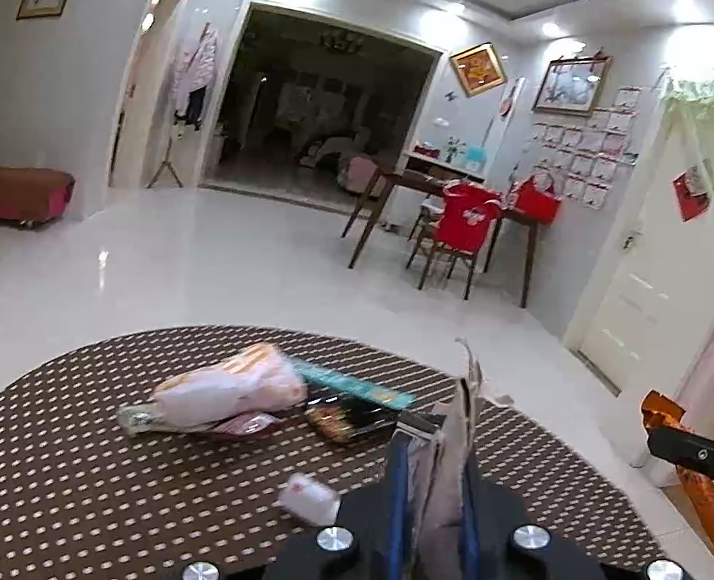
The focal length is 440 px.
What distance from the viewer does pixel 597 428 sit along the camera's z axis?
6.320ft

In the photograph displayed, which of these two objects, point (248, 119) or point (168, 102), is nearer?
point (168, 102)

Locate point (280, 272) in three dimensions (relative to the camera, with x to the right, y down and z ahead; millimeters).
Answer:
(-496, -120, 2829)

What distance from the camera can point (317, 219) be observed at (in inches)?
177.16

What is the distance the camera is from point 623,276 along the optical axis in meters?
2.612

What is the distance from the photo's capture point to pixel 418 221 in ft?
14.152

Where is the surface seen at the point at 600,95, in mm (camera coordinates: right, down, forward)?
(1916, -1693, 2985)

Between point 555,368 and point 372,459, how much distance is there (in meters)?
2.536

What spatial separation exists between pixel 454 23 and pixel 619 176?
2.827 metres

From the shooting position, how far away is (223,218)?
370.2cm

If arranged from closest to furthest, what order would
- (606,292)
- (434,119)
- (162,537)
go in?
(162,537) → (606,292) → (434,119)

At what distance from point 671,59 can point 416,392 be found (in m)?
3.285

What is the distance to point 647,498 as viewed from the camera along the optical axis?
1.441 metres

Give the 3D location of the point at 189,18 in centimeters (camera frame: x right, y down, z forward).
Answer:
(-184.0, -283.6, 369.6)

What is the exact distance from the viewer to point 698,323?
57.17 inches

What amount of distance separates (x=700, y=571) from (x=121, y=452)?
6.225 feet

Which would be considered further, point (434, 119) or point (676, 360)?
point (434, 119)

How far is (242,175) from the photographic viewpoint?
5163 mm

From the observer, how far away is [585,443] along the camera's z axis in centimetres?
177.6

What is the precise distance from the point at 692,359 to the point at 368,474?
1.808 metres

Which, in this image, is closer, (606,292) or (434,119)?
(606,292)

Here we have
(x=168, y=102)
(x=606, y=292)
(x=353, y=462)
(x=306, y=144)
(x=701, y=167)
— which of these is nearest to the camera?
(x=353, y=462)

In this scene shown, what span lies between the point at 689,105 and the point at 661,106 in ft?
0.881
